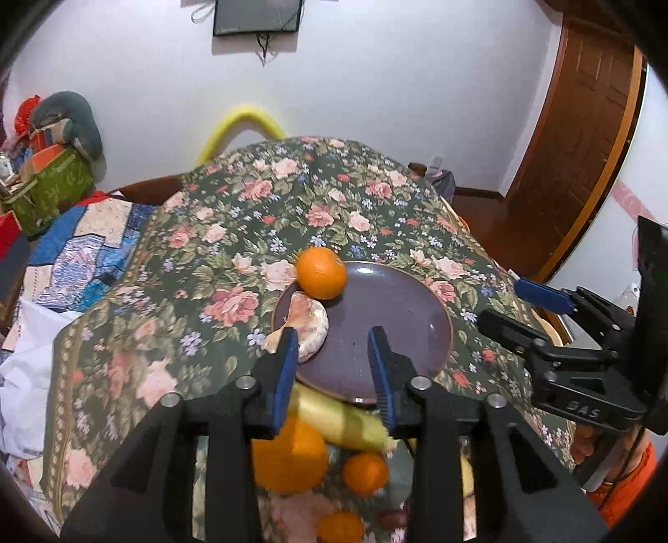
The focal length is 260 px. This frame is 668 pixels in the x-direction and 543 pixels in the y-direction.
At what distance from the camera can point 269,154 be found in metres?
0.510

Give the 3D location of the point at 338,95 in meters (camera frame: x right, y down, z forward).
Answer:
(0.018, -0.923, 1.135)

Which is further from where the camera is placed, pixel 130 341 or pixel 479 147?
pixel 479 147

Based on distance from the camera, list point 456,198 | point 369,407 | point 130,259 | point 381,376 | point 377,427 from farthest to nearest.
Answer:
point 456,198, point 130,259, point 369,407, point 377,427, point 381,376

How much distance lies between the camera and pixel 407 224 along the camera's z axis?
0.443 m

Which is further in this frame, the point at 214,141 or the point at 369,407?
the point at 214,141

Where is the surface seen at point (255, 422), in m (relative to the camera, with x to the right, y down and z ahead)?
(-0.023, 0.045, 0.064)

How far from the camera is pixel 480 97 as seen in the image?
1242mm

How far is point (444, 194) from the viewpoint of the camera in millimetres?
1392

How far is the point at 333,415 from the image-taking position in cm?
17.9

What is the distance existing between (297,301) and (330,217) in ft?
0.602

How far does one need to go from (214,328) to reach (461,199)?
212.9cm

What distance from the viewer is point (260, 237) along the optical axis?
14.58 inches

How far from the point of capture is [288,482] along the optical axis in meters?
0.127

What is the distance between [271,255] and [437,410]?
0.318 m

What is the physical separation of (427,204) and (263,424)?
54.7 cm

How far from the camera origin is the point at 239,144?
3.871 feet

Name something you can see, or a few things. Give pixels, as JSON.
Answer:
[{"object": "blue patchwork quilt", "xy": [92, 247]}]
